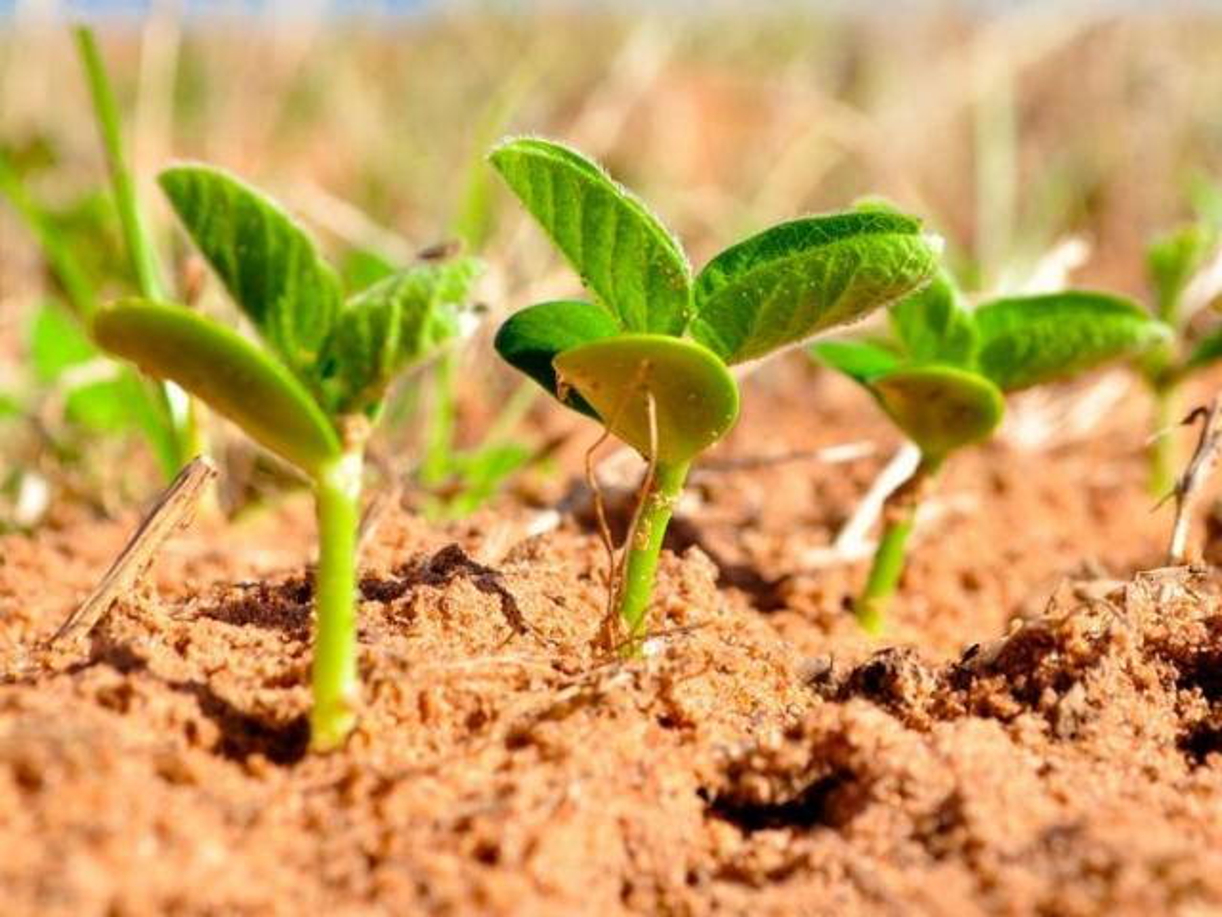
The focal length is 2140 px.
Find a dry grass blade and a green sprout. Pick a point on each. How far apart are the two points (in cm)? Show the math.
Dry grass blade: at (142, 547), depth ≈ 22.7 cm
Green sprout: at (294, 373), depth ≈ 20.0 cm
Offset in the image plane ≈ 2.7 cm
Depth offset = 22.7 − 20.0 = 2.7 cm
Total distance = √(offset in the image plane² + depth offset²) = √(2.7² + 2.7²) = 3.8 cm
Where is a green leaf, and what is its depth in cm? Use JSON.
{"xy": [222, 377], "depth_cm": 19.0}
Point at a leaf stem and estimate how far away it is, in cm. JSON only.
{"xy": [134, 232], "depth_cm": 31.2}
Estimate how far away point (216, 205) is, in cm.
19.9
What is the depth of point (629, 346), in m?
0.201
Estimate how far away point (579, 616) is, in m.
0.232
